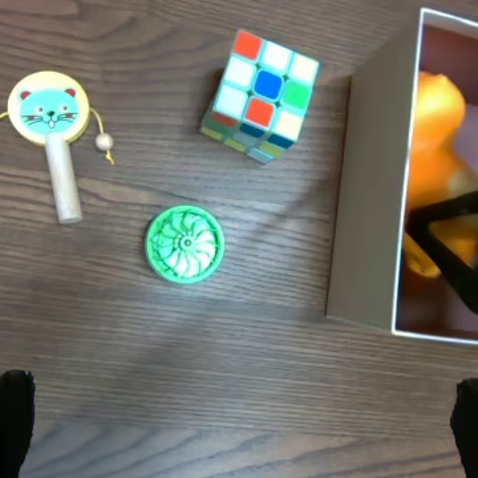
Counting objects from the left edge of the photo, would the orange toy be counted before the cube at (254, 117)? no
From the camera's view, which way, left or right, would the orange toy need to slide to meet the gripper? left
